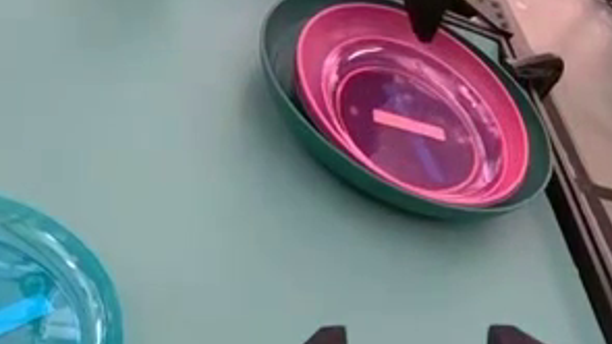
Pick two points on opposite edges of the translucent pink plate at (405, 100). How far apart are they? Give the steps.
Physical size ≈ 19.9 cm
Edge pixels: (300, 37), (526, 173)
Size in pixels = sqrt((526 - 300)^2 + (173 - 37)^2) = 264 px
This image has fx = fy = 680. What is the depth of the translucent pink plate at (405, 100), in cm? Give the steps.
Distance from the camera = focal length * physical size / size in pixels = 680 * 19.9 / 264 = 51.3 cm
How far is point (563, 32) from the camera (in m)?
3.336
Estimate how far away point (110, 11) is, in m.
0.485
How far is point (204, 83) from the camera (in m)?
0.480
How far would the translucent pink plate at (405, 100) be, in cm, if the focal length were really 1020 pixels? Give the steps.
Distance from the camera = focal length * physical size / size in pixels = 1020 * 19.9 / 264 = 76.9 cm
